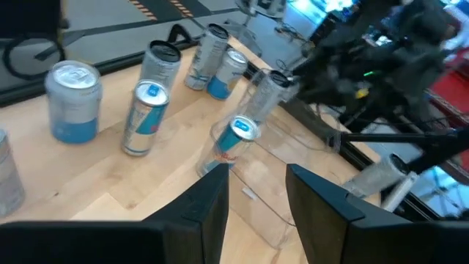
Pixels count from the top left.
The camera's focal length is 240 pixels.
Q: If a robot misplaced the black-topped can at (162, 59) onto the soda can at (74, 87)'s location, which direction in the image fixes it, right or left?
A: right
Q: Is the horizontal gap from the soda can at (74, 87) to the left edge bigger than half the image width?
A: no
